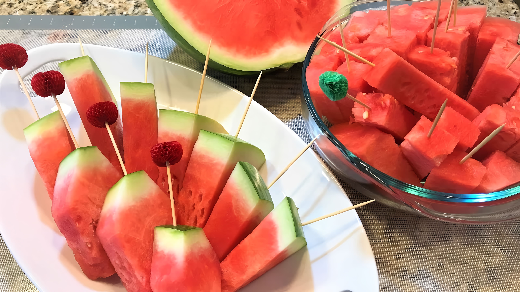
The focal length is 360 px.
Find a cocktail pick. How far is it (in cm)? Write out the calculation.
Pixel: (166, 160)
Edge pixels: (165, 142), (174, 225)
Size in the image = √((174 − 165)² + (225 − 142)²) = 83 px
Actual size ≈ 5.9 cm
Distance = focal length × actual size ÷ size in the image = 360 × 5.9 ÷ 83 = 25.6 cm
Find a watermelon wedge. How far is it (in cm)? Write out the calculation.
Pixel: (84, 207)
Edge pixels: (81, 147), (90, 278)
Size in the image = √((90 − 81)² + (278 − 147)²) = 131 px
Actual size ≈ 9.5 cm
Distance = focal length × actual size ÷ size in the image = 360 × 9.5 ÷ 131 = 26.1 cm
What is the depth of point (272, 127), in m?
0.325
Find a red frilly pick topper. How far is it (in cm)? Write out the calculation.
Pixel: (48, 83)
Edge pixels: (30, 84), (64, 82)
Size in the image = √((64 − 30)² + (84 − 82)²) = 34 px
Actual size ≈ 2.7 cm
Distance = focal length × actual size ÷ size in the image = 360 × 2.7 ÷ 34 = 28.6 cm
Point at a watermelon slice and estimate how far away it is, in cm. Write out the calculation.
Pixel: (414, 87)
Edge pixels: (372, 67), (474, 118)
Size in the image = √((474 − 372)² + (118 − 67)²) = 114 px
Actual size ≈ 8.4 cm
Distance = focal length × actual size ÷ size in the image = 360 × 8.4 ÷ 114 = 26.5 cm
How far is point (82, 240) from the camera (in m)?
0.256
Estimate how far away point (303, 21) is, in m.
0.369
